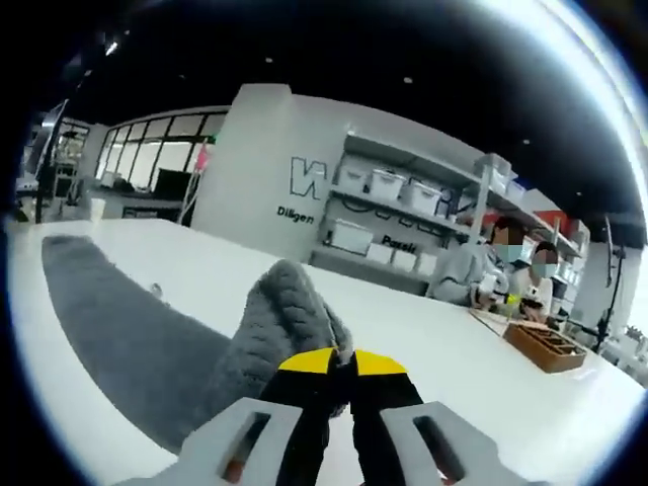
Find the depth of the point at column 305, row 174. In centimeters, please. About 243.0 centimeters.
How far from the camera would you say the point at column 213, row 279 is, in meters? About 0.410 meters.
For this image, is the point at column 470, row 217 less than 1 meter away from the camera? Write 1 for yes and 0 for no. 0
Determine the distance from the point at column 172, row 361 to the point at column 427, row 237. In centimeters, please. About 267.8 centimeters.
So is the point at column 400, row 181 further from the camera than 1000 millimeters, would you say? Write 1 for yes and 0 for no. 1
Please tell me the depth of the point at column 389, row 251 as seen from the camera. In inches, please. About 80.9 inches.
